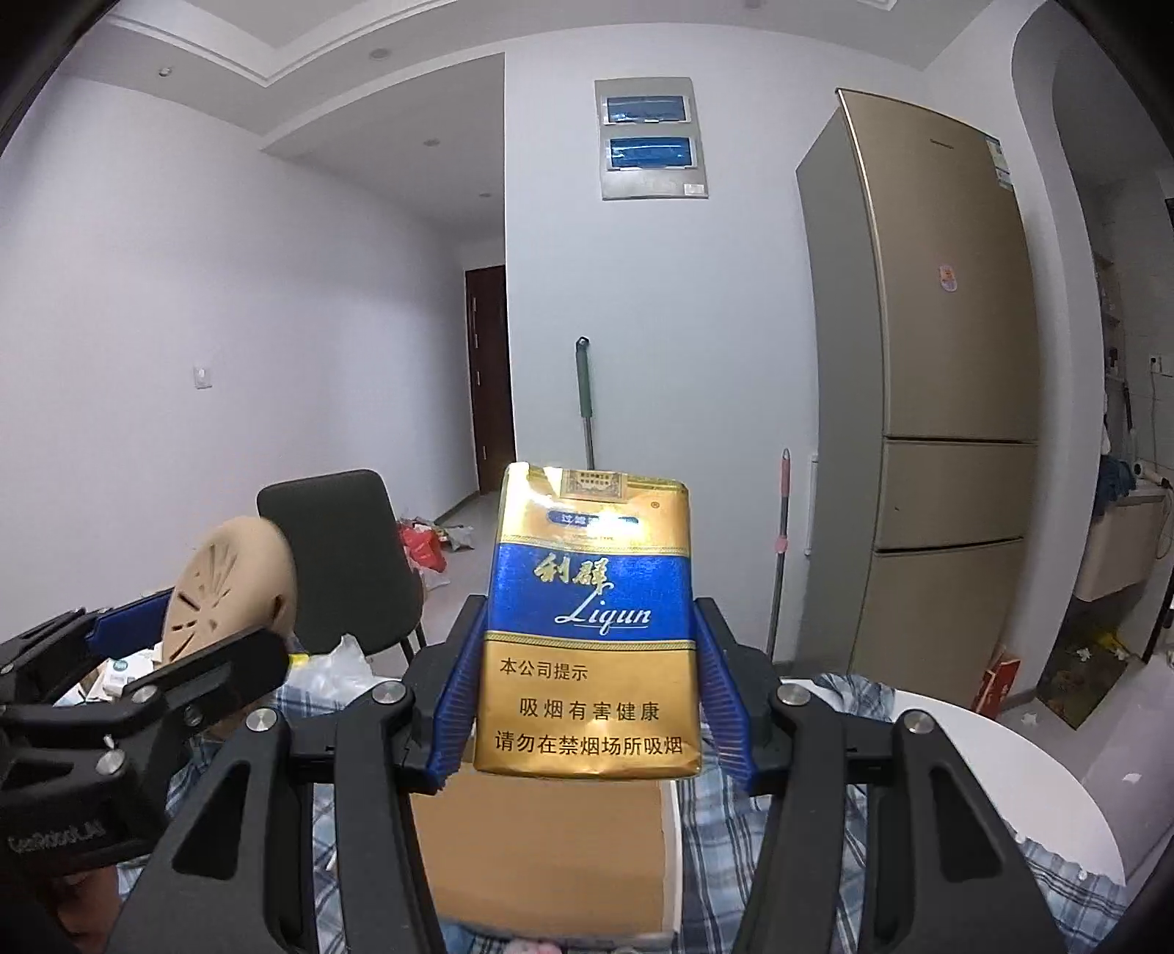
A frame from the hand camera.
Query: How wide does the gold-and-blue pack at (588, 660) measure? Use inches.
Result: From the image, the width of the gold-and-blue pack at (588, 660) is estimated at 2.0 in.
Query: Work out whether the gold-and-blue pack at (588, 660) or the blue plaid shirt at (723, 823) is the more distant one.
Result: As for the gold-and-blue pack at (588, 660) and the blue plaid shirt at (723, 823), the farther away is the blue plaid shirt.
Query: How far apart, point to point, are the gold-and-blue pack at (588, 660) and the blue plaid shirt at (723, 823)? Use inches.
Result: The real-world distance between the gold-and-blue pack at (588, 660) and the blue plaid shirt at (723, 823) is approximately 12.7 in.
